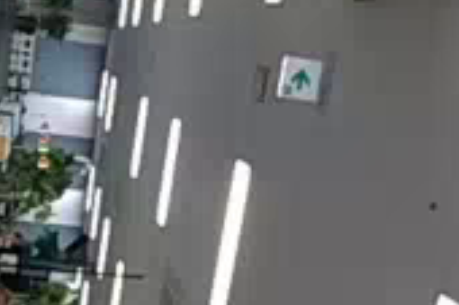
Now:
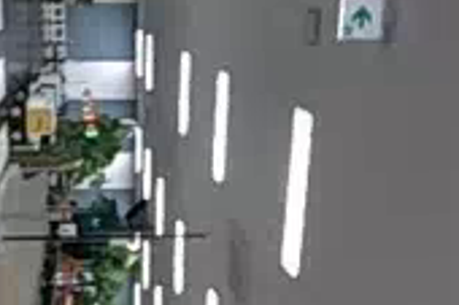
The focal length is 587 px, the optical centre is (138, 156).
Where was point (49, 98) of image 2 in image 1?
[6, 125]
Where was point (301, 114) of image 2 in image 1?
[241, 166]
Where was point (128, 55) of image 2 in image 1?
[91, 94]
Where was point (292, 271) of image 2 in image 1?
out of view
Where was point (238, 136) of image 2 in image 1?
[184, 183]
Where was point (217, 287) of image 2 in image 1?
out of view
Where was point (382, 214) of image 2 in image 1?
[302, 268]
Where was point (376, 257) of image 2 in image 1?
out of view
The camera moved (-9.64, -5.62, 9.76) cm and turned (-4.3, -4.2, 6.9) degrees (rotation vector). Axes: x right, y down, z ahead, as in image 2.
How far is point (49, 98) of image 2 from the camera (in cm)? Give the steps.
Same point in image 1: (6, 125)
Lens distortion: small
Without the rotation = (6, 125) rotated by (4.3, 4.2, -6.9) degrees = (44, 95)
Shift in x = 44 - 49 = -5 px, too small to triangulate
Estimated depth ≈ 904.5 cm
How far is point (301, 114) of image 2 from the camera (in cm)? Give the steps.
Same point in image 1: (241, 166)
Lens distortion: small
Without the rotation = (241, 166) rotated by (4.3, 4.2, -6.9) degrees = (284, 106)
Shift in x = 284 - 301 = -17 px
Pixels from centre = 284 - 138 = 146 px
Depth = (focal length × move right - pixels from centre × move ahead) / shift = (587 × (-9.64) - 146 × 9.76) / (-17) = (-5658.68 - 1424.96) / (-17) = -7083.64 / (-17) = 416.7 cm
